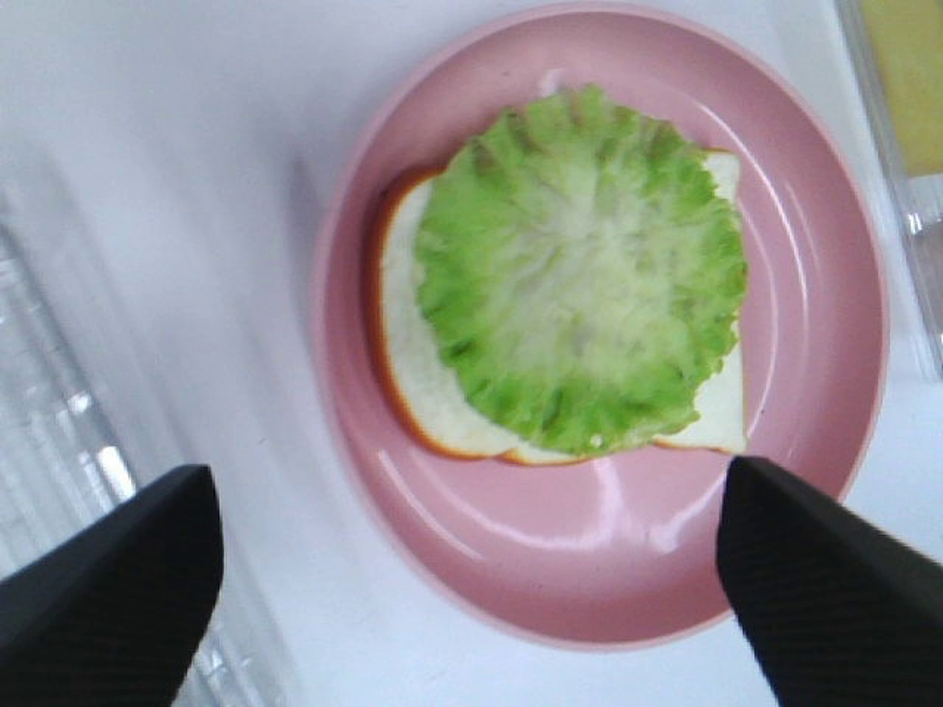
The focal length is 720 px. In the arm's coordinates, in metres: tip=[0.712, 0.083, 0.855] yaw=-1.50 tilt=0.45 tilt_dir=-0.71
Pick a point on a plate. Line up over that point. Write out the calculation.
Plate: pixel (591, 553)
Spot straight below the gripper: (351, 411)
Error right in the image ≈ 0.089 m
Error up in the image ≈ -0.057 m
Image right, in the arm's axes = (cos(yaw), sin(yaw)) = (cos(-1.50), sin(-1.50)) = (0.071, -0.997)
Image up, in the arm's axes = (-sin(yaw), cos(yaw)) = (0.997, 0.071)
Move = error right × image right + error up × image up = 0.089 × (0.071, -0.997) + (-0.057) × (0.997, 0.071) = (-0.051, -0.093) m
New position = tip + move = (0.712, 0.083) + (-0.051, -0.093) = (0.661, -0.010) m
Length of the move = √((-0.051)² + (-0.093)²) = 0.106 m
Lined up before moving (within 0.02 m)? 0.106 ≥ 0.02, so no
